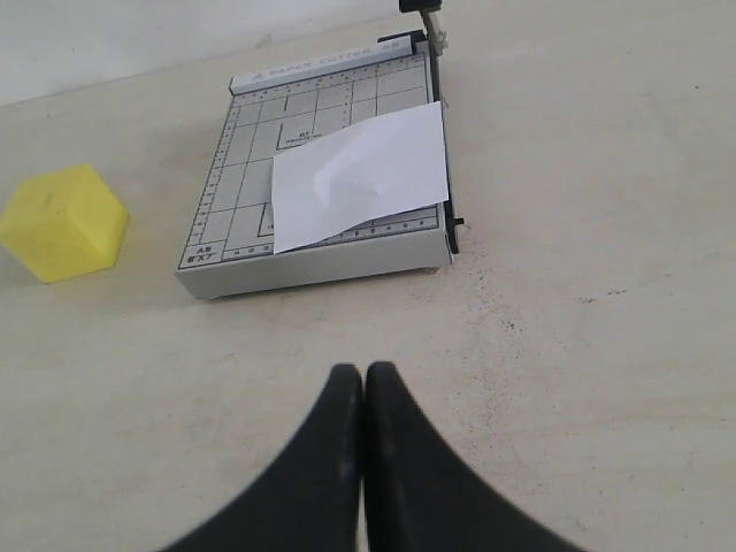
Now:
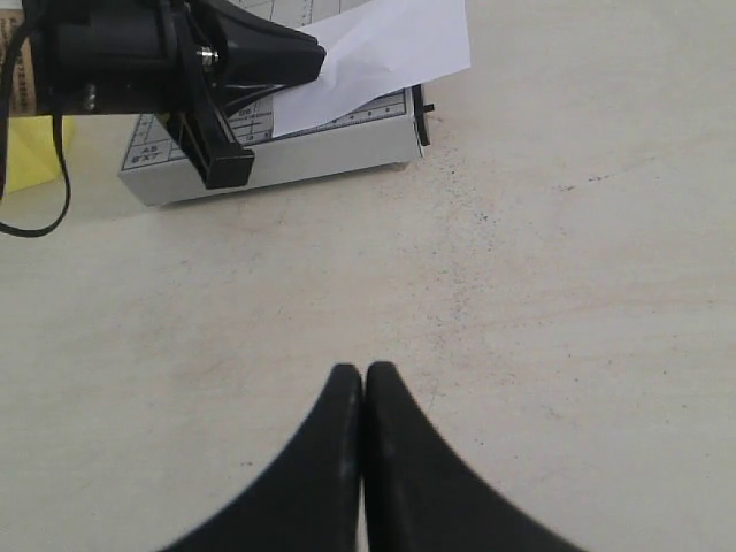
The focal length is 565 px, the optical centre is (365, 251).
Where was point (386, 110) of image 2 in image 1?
[421, 223]
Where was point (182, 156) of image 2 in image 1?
[233, 258]
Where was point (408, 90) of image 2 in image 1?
[440, 205]
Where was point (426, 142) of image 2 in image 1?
[455, 250]
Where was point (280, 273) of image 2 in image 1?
[320, 370]
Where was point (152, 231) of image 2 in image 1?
[201, 323]
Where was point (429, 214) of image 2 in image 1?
[459, 319]
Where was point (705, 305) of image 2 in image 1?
[719, 423]
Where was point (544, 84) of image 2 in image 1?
[564, 197]
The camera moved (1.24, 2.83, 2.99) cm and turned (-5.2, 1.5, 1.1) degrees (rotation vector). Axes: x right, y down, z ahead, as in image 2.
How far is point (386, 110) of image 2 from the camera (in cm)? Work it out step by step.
Match in image 1: (421, 223)
Lens distortion: small
Without the rotation = (421, 223) rotated by (5.2, -1.5, -1.1) degrees = (405, 170)
Parallax in y = 170 - 110 = 60 px
Pixels from centre = 170 - 251 = -81 px
Depth = (focal length * move down - pixels from centre * move ahead) / parallax = (565 * 2.83 - (-81) * 2.99) / 60 = (1598.95 - (-242.19)) / 60 = 1841.14 / 60 = 30.7 cm
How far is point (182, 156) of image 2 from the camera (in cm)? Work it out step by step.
Match in image 1: (233, 258)
Lens distortion: small
Without the rotation = (233, 258) rotated by (5.2, -1.5, -1.1) degrees = (217, 209)
Parallax in y = 209 - 156 = 53 px
Pixels from centre = 209 - 251 = -42 px
Depth = (focal length * move down - pixels from centre * move ahead) / parallax = (565 * 2.83 - (-42) * 2.99) / 53 = (1598.95 - (-125.58)) / 53 = 1724.53 / 53 = 32.5 cm
